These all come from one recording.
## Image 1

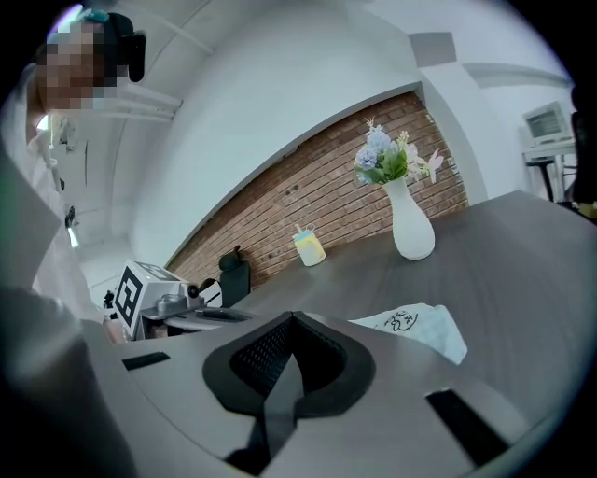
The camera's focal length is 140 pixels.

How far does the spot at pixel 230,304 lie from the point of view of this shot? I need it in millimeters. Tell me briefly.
Somewhere near 1034 millimeters.

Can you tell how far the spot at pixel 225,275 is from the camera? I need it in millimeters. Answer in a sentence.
I'd estimate 1183 millimeters.

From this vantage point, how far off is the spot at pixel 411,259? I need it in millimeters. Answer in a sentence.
The camera is 293 millimeters from the spot at pixel 411,259.

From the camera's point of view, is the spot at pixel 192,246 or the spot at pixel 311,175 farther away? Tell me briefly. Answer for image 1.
The spot at pixel 192,246.

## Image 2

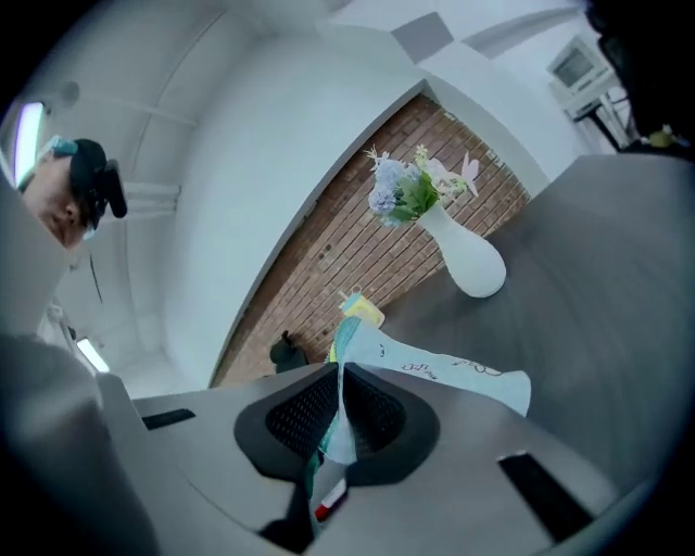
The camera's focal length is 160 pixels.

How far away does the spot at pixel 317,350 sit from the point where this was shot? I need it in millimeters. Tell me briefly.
Depth: 1167 millimeters.

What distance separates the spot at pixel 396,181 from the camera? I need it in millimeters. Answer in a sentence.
That's 205 millimeters.

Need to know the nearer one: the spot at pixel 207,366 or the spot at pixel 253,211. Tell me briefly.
Going with the spot at pixel 253,211.

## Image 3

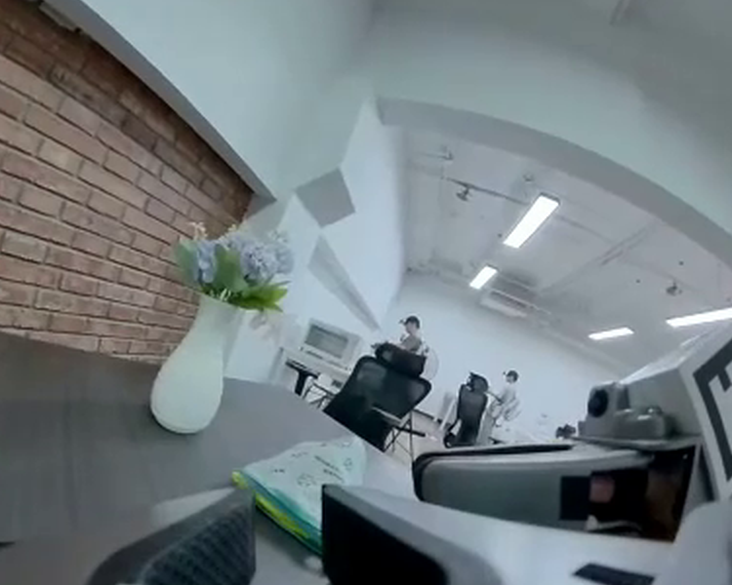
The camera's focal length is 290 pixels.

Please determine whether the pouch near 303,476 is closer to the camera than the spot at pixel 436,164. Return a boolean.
True

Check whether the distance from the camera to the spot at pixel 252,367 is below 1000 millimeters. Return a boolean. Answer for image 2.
False

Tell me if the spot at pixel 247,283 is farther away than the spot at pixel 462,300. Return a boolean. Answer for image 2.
True

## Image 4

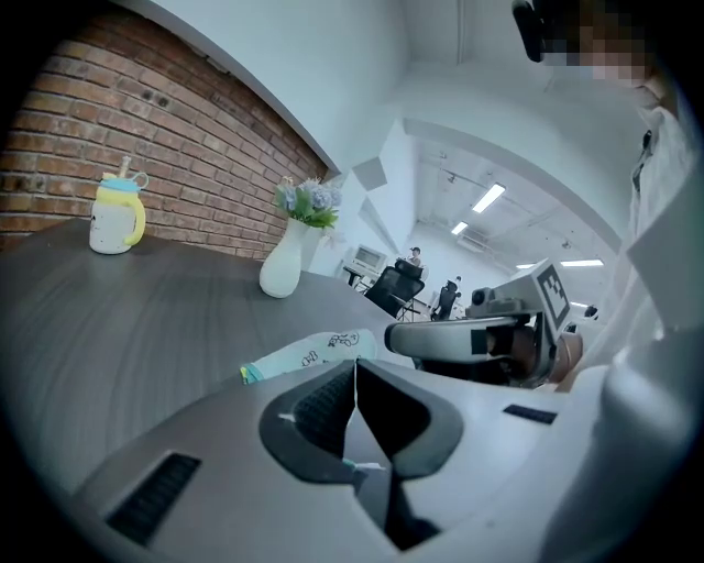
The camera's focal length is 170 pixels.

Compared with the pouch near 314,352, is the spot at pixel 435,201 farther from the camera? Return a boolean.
True

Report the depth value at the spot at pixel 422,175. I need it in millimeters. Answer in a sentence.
It's about 3166 millimeters away.

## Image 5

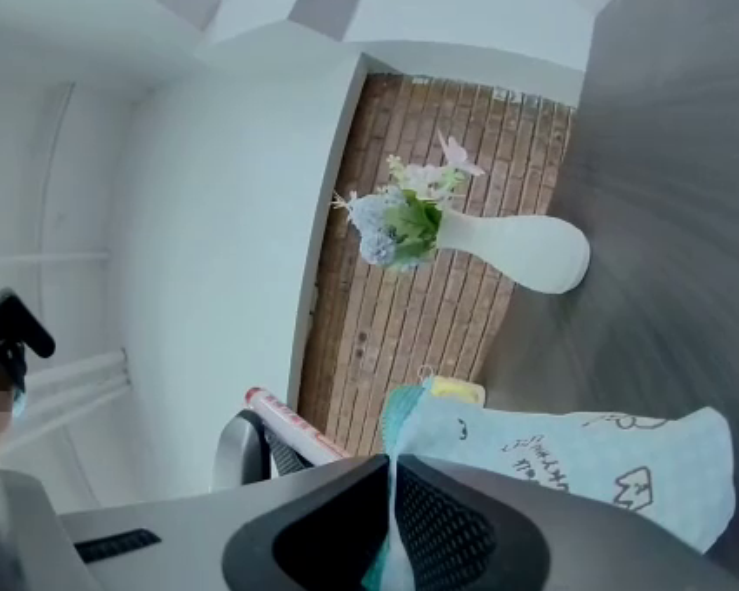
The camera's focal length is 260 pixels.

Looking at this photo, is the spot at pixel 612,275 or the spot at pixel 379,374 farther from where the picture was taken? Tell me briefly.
The spot at pixel 379,374, by depth.

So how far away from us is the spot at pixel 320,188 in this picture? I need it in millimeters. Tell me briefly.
About 901 millimeters.

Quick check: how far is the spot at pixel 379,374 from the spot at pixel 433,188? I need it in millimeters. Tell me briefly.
About 847 millimeters apart.

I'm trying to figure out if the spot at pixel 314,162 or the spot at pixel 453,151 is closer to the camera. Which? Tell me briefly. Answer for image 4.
The spot at pixel 314,162, I think.

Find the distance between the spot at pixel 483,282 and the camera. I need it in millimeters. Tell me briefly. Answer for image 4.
4665 millimeters from the camera.

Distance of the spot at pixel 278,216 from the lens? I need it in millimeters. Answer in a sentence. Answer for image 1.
It's about 1031 millimeters away.

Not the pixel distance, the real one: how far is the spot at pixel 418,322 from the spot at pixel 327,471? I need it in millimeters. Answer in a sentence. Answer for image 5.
I'd say 885 millimeters.

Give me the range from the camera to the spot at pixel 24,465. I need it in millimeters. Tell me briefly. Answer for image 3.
119 millimeters.

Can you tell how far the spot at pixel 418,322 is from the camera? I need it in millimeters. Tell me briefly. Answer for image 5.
Maybe 947 millimeters.

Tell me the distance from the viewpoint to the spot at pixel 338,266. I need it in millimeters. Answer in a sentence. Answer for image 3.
I'd estimate 2316 millimeters.

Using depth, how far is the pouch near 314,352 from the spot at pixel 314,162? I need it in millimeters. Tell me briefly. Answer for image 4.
roughly 1217 millimeters

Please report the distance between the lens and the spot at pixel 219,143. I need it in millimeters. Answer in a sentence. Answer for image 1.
It's roughly 876 millimeters from the lens.

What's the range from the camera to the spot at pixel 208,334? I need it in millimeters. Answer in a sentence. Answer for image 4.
Its depth is about 197 millimeters.

